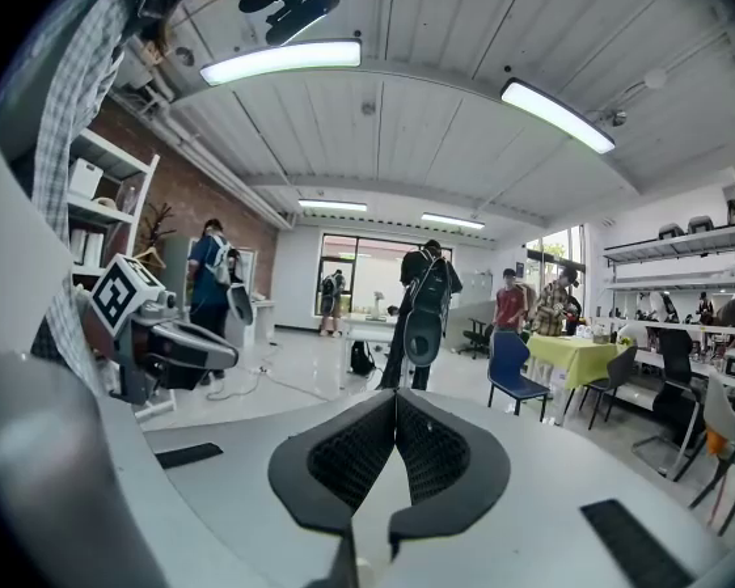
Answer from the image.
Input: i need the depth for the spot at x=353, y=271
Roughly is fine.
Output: 485 centimetres
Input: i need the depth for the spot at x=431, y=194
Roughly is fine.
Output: 283 centimetres
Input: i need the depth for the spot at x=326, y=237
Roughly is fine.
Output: 488 centimetres
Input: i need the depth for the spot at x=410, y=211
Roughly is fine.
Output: 381 centimetres
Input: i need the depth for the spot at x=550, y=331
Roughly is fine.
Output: 168 centimetres
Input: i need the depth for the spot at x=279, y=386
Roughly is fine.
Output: 191 centimetres
